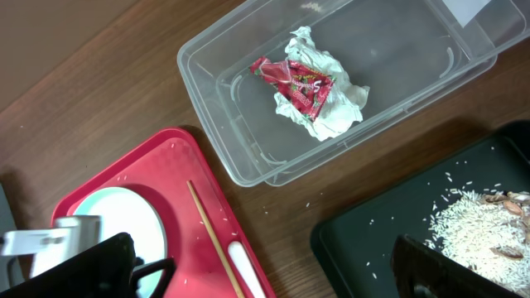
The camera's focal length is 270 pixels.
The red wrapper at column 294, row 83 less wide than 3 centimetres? No.
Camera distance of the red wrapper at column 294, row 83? 33.8 centimetres.
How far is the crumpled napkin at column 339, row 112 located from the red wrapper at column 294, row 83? 6.8 centimetres.
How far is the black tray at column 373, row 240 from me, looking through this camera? 32.7 centimetres.
